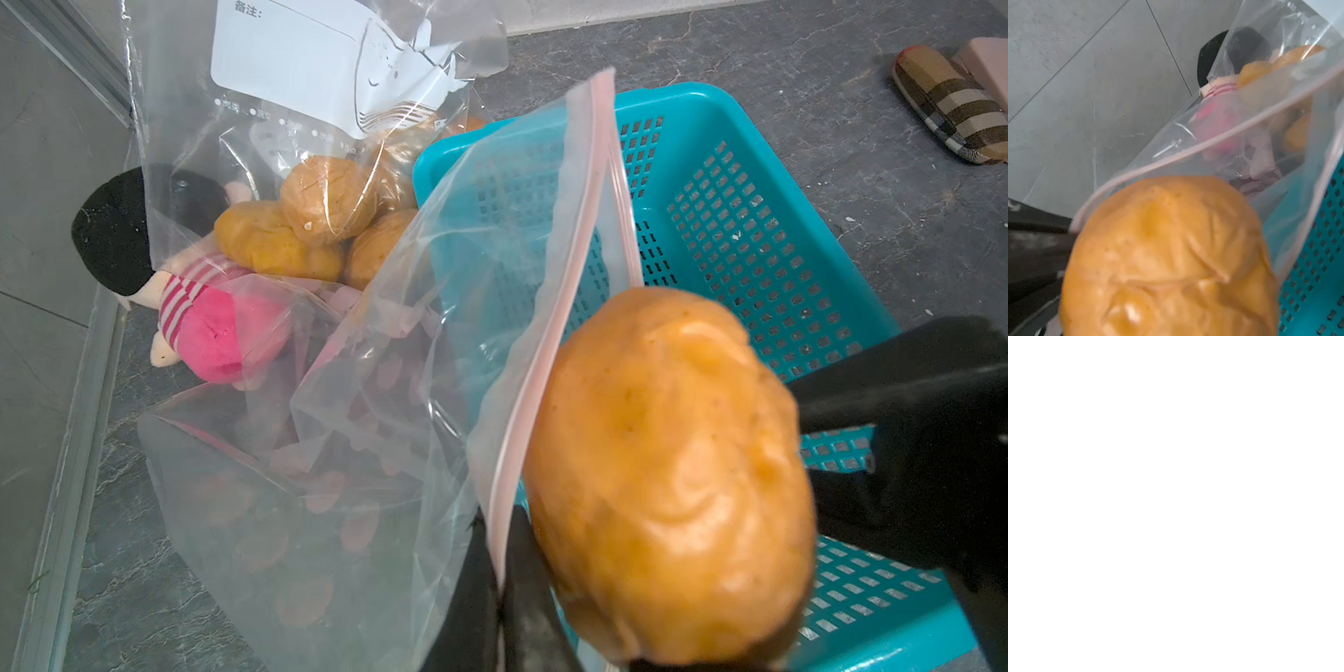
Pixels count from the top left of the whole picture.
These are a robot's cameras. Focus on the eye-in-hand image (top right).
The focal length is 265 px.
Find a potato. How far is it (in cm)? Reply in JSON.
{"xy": [1167, 300], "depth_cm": 5.5}
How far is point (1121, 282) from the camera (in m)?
0.06
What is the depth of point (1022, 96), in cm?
41.4
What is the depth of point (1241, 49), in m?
0.31
